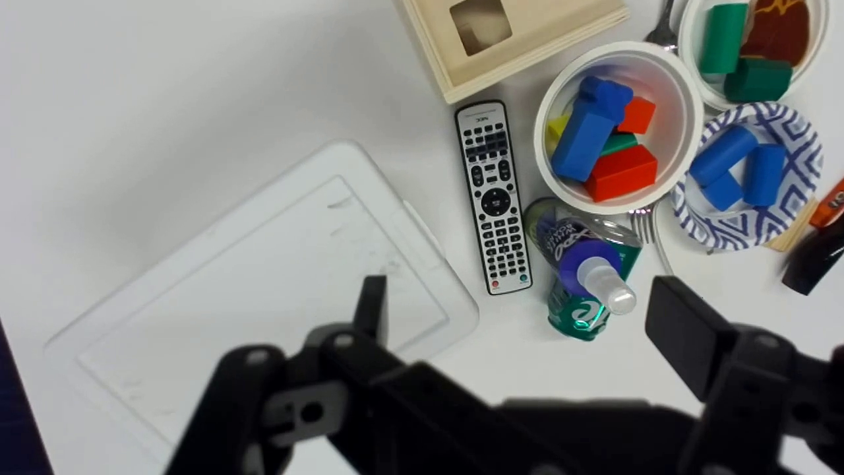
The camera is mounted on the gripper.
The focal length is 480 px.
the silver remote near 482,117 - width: 49 mm
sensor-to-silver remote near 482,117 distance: 473 mm
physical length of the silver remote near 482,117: 206 mm
